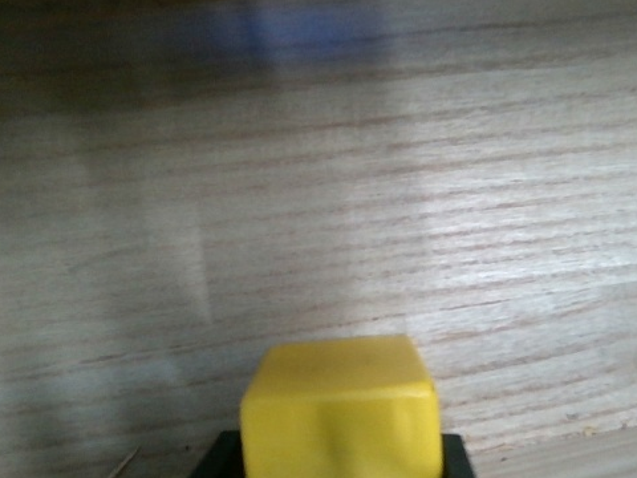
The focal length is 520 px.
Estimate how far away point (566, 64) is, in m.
0.164
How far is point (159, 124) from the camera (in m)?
0.155
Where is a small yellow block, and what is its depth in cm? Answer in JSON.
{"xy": [339, 413], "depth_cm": 12.6}
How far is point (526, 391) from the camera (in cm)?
18.1
